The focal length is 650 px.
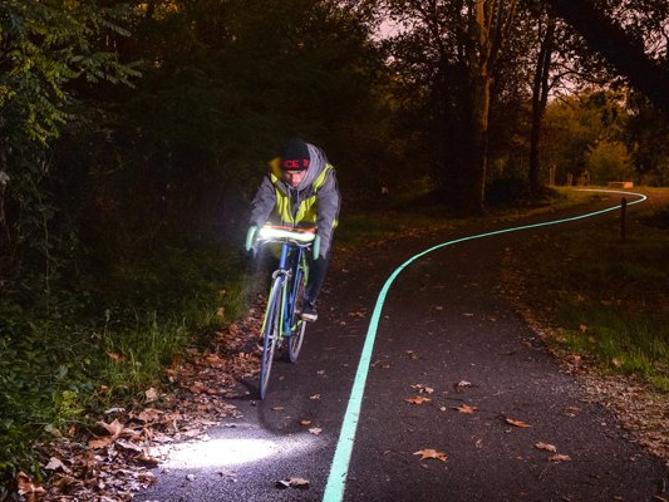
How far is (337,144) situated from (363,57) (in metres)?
4.28

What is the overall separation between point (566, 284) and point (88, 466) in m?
11.0

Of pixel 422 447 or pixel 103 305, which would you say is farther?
pixel 103 305

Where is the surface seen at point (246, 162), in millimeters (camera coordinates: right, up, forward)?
(-1814, 1828, 13500)

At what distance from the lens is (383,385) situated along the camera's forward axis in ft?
22.3

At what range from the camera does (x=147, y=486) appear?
453cm

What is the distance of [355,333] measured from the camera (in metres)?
9.13

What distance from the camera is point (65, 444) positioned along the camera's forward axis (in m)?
5.02

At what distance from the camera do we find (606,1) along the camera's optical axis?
16.2 m

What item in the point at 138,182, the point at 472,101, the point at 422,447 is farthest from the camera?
the point at 472,101

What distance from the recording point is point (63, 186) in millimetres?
8537

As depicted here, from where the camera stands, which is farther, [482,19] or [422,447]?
[482,19]

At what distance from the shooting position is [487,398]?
253 inches

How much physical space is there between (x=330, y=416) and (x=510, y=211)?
90.3ft

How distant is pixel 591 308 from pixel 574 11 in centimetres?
764

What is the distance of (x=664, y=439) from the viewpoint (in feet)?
17.8

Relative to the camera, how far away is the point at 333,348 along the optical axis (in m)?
8.38

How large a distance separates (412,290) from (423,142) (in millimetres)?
22224

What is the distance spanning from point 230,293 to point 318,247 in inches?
179

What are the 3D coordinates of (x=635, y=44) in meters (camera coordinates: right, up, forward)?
(7.04, 4.83, 15.16)

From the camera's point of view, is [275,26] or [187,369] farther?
[275,26]

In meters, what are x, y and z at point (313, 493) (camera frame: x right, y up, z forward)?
(-0.14, -1.64, 4.41)

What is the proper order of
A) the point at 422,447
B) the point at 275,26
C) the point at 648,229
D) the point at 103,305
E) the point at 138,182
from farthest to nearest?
the point at 648,229
the point at 275,26
the point at 138,182
the point at 103,305
the point at 422,447
